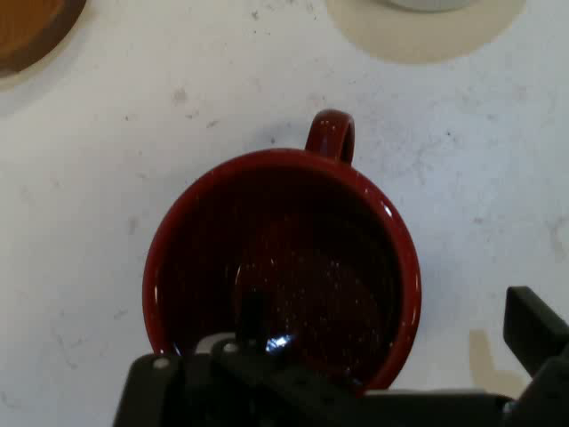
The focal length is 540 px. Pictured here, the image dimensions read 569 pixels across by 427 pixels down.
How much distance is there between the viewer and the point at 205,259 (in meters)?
0.23

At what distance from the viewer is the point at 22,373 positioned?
0.30m

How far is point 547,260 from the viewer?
0.823ft

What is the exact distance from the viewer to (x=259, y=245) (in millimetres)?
275

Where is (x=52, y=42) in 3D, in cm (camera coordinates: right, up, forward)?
(-13.9, 10.2, 32.4)

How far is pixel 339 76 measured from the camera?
287 mm

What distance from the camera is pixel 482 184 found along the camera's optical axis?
262mm

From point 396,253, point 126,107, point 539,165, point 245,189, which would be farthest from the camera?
point 126,107

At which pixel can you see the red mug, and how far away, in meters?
[284, 267], 0.272 meters

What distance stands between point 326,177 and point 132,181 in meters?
0.15

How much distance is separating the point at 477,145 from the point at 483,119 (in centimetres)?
1.3

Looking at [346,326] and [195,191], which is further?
[346,326]

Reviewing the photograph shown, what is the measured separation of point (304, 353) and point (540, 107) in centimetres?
16.5

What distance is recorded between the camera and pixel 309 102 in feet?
0.95

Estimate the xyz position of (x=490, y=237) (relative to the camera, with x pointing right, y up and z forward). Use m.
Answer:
(0.098, -0.012, 0.258)

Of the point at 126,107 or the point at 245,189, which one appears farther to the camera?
the point at 126,107

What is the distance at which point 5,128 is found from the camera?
327 millimetres

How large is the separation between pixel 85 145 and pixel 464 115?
209 mm
